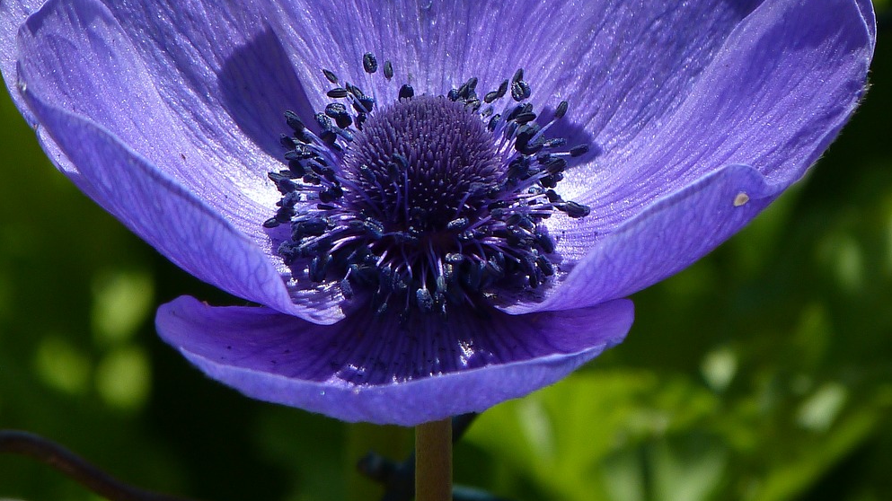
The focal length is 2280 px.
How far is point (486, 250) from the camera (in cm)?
18.5
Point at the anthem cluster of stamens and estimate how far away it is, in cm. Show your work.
Pixel: (422, 195)
Endpoints: (278, 204), (586, 206)
Size in the image = sqrt((586 - 278)^2 + (206 - 204)^2) = 308 px
True size ≈ 2.5 cm
Depth = focal length * true size / size in the image = 2280 * 2.5 / 308 = 18.5 cm
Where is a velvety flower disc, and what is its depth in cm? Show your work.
Pixel: (426, 88)
Endpoints: (19, 101), (868, 67)
Size in the image = sqrt((868 - 19)^2 + (101 - 67)^2) = 850 px
True size ≈ 6.6 cm
Depth = focal length * true size / size in the image = 2280 * 6.6 / 850 = 17.7 cm
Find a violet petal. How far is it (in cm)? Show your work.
Pixel: (390, 355)
Endpoints: (172, 346), (622, 338)
Size in the image = sqrt((622 - 172)^2 + (346 - 338)^2) = 450 px
True size ≈ 3.3 cm
Depth = focal length * true size / size in the image = 2280 * 3.3 / 450 = 16.7 cm
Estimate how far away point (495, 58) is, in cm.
18.8
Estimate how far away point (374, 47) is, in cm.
18.8
